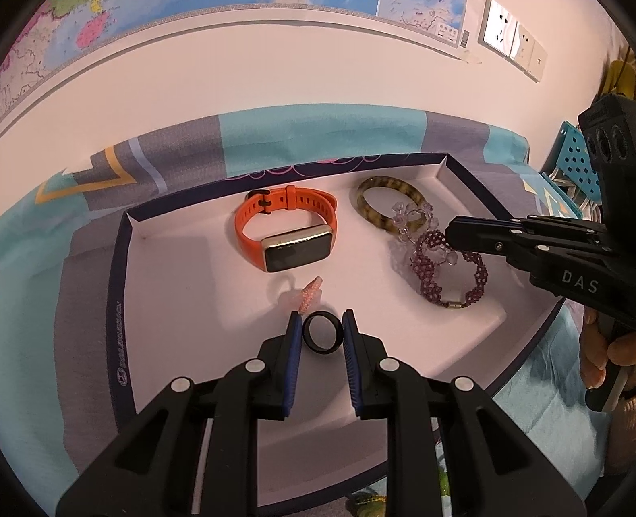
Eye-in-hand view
the spot at pixel (208, 241) depth value (centimeters) = 15.8
lens-to-spot at pixel (506, 377) distance (centimeters) = 9.2
depth reading for the spot at pixel (330, 148) (centimeters) = 25.1
